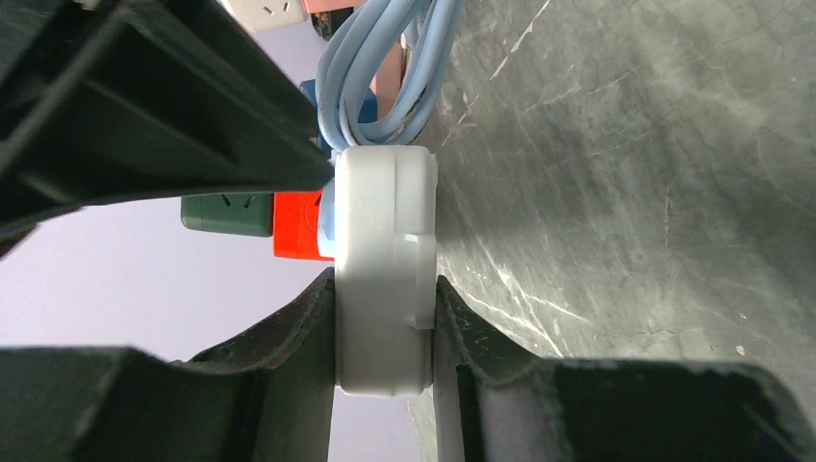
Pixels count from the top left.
What does the white cube socket at pixel 386,173 measure lengthwise? Use m. A rough figure will do. Roughly 0.07 m at its longest.
Looking at the picture, what's the actual width of the white cube socket at pixel 386,173? Use m. A rough figure will do. Just about 0.03 m.
Which one is more distant from the lens: the white cube socket at pixel 386,173 or the white power strip at pixel 256,21? Farther: the white power strip
